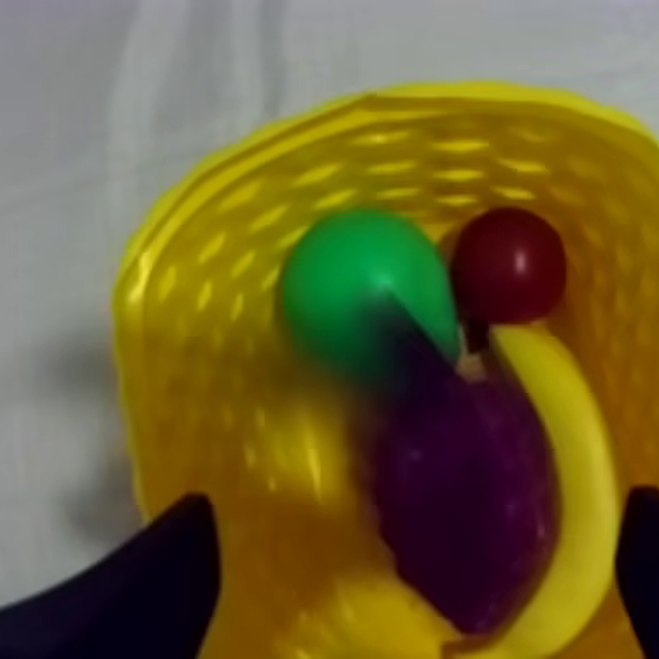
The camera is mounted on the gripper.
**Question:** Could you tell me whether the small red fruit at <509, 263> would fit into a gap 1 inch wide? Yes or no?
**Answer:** no

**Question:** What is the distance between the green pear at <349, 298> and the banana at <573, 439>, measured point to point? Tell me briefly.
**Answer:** Straight line: 4.0 inches.

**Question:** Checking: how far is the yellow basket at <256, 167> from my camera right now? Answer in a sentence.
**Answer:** That's 8.5 inches.

